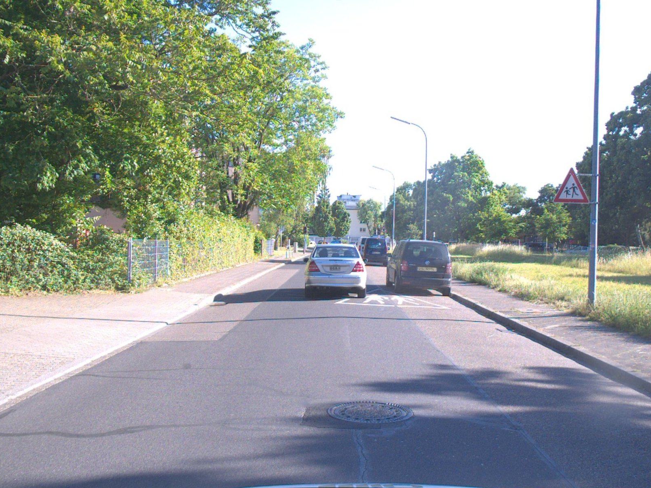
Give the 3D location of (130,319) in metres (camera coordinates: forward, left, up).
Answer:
(13.20, 3.90, -1.44)

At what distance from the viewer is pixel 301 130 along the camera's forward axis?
3992 cm

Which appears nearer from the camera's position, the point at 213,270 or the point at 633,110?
the point at 213,270

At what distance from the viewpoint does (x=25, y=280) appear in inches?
620

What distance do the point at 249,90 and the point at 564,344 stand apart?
1105 cm

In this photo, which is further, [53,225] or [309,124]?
[309,124]

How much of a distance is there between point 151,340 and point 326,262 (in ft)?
22.1

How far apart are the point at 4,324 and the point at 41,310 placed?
2.18m

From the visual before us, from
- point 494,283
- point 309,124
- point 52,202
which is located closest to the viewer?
point 52,202

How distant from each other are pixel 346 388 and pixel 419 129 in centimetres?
3594

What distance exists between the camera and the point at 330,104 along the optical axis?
39426 mm

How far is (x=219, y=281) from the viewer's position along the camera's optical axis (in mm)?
24157

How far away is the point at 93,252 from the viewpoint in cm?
1704

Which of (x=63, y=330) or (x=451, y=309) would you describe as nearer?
(x=63, y=330)

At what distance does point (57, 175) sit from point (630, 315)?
554 inches

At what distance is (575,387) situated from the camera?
24.6 ft

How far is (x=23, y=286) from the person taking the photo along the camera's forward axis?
15.6m

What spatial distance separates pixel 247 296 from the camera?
1924cm

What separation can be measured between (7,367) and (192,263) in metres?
16.5

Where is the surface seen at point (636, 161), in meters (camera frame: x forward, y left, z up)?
(47.55, -22.68, 5.73)

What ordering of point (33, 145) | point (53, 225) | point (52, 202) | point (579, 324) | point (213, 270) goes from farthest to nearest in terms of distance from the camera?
point (213, 270)
point (53, 225)
point (52, 202)
point (33, 145)
point (579, 324)

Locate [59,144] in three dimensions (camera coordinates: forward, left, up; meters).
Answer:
(14.76, 5.93, 2.11)

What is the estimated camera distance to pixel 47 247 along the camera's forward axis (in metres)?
15.9
